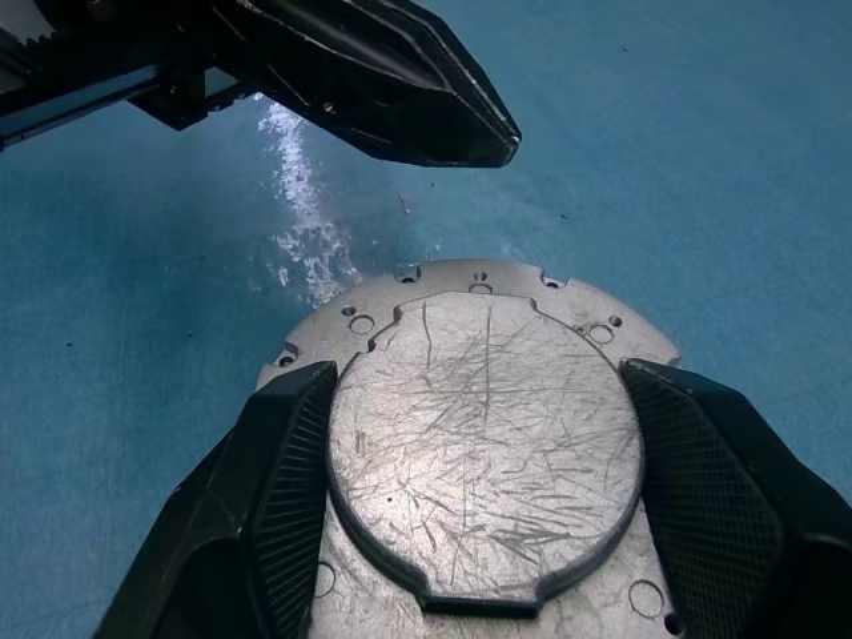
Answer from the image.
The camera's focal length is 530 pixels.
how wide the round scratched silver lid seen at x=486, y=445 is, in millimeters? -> Probably around 54mm.
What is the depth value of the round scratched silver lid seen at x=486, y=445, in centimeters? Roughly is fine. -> Approximately 9cm.
